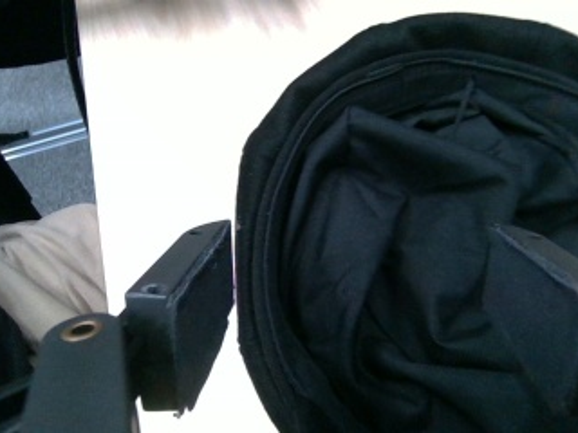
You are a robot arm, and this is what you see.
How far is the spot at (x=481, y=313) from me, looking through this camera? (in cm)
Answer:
About 15.1cm from the camera.
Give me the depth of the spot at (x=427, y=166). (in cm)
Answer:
Around 17.5cm.
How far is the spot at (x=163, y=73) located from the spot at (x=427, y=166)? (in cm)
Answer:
Around 21.3cm.
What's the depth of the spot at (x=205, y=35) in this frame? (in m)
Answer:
0.316m.
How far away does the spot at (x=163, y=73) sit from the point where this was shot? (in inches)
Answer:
It's about 11.7in away.
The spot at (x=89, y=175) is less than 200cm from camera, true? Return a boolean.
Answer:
true
